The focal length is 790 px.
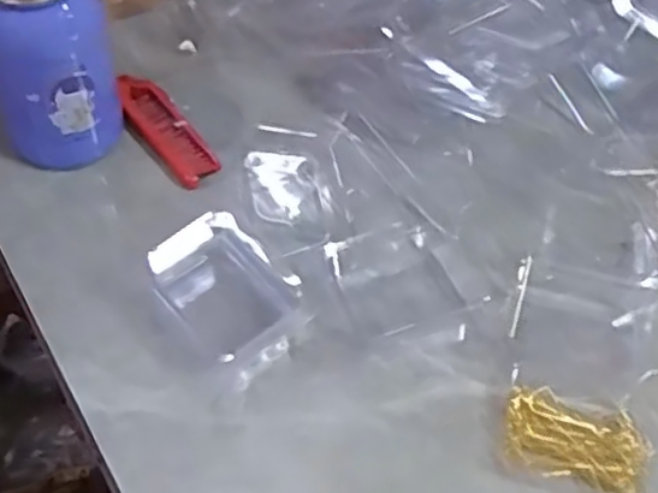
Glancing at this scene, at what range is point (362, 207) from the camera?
1.662ft

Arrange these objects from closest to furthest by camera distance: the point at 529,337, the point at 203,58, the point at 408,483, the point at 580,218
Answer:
the point at 408,483
the point at 529,337
the point at 580,218
the point at 203,58

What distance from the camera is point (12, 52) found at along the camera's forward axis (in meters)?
0.436

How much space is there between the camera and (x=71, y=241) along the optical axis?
1.598 feet

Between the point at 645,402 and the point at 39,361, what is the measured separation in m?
0.571

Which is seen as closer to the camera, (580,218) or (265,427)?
(265,427)

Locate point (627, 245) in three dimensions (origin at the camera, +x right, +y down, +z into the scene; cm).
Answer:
(18.4, -0.1, 50.9)

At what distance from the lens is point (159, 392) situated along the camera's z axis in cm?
42.9

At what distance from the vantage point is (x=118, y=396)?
0.425 metres

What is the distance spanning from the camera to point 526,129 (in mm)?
542

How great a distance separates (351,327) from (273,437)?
0.263 ft

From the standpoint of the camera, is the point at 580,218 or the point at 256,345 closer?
the point at 256,345

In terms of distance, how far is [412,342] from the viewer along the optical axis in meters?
0.461

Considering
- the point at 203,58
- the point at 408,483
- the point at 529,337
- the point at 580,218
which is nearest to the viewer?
the point at 408,483

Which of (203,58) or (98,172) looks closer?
(98,172)

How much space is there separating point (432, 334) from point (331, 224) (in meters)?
0.090

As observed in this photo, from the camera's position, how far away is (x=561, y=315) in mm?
477

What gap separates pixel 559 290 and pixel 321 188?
0.155 m

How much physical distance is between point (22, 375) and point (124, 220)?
0.377 m

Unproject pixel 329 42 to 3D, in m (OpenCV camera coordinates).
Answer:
(0.000, -0.141, 0.544)

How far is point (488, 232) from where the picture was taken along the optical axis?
0.508m

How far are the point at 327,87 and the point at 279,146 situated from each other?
0.218ft

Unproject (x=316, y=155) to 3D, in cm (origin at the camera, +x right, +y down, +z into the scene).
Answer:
(-0.8, -5.9, 51.4)
